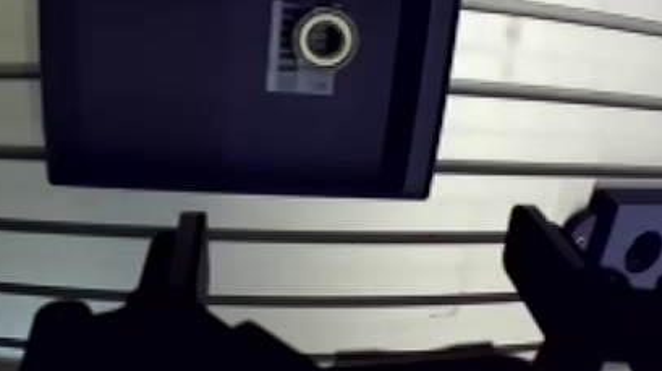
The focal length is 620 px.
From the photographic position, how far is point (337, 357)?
1.412 ft

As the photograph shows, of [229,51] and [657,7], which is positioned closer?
[229,51]

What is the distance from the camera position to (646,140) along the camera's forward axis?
0.389 meters

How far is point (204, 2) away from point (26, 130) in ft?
0.420

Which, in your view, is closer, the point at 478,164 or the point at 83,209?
the point at 83,209

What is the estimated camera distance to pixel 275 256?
0.385m

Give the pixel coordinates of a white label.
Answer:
(282,70)

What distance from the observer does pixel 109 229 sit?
1.200ft

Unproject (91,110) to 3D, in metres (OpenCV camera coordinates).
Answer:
(-0.130, -0.040, 0.321)

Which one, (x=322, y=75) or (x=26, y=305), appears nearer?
(x=322, y=75)

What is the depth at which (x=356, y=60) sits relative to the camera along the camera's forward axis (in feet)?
1.082

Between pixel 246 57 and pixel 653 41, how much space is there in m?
0.259

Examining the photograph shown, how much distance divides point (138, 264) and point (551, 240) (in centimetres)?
28.6

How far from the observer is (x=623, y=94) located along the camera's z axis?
37.8 centimetres

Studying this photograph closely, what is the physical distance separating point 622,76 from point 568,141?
0.182ft

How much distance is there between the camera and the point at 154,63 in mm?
315

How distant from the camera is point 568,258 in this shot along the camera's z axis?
143 mm

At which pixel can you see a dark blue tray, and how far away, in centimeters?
(169,70), 31.8 centimeters

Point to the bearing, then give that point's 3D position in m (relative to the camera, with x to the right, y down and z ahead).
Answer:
(326,39), at (-0.002, -0.076, 0.320)

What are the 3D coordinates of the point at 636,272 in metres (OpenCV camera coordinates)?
(0.223, 0.065, 0.409)
